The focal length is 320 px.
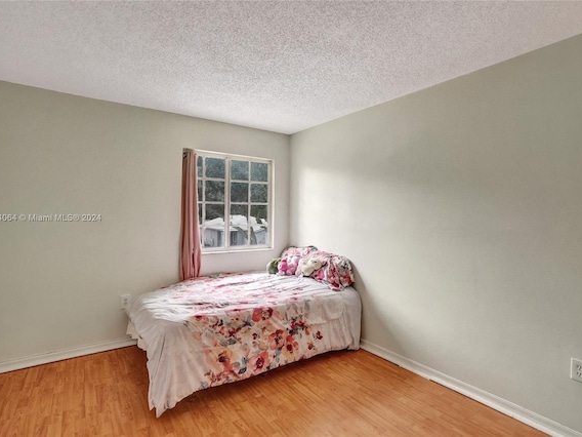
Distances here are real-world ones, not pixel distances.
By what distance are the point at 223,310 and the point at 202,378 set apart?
49 centimetres

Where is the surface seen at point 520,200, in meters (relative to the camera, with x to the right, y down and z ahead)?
(1.55, -0.12, 2.12)

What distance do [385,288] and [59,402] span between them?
2.70m

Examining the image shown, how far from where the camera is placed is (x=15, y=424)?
79.6 inches

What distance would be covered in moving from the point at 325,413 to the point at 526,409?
4.32ft

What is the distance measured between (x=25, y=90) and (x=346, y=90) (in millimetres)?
2753

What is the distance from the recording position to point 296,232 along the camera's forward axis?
13.9 feet

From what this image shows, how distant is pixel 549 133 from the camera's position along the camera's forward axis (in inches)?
78.3

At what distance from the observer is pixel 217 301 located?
2.76 m

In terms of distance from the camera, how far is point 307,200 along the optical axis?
13.3 feet

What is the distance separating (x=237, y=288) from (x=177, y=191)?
126 centimetres

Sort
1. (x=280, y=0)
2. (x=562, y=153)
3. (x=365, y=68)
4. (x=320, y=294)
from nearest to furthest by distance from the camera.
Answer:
(x=280, y=0) → (x=562, y=153) → (x=365, y=68) → (x=320, y=294)

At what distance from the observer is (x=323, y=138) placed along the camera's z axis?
149 inches

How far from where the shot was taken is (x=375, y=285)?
3138 millimetres

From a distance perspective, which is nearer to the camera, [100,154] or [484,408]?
[484,408]

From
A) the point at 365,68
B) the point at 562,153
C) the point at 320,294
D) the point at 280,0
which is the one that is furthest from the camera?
the point at 320,294

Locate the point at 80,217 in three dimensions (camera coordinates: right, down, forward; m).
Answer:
(-1.96, 0.00, 3.02)

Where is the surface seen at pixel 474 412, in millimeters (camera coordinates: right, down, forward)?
(1252, 1321, 2147)

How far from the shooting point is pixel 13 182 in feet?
9.04

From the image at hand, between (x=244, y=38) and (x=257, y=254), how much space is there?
8.85ft

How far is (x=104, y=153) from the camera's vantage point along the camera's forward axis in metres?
3.12

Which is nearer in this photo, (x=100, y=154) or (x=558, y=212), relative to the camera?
(x=558, y=212)

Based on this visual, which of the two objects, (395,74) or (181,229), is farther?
(181,229)
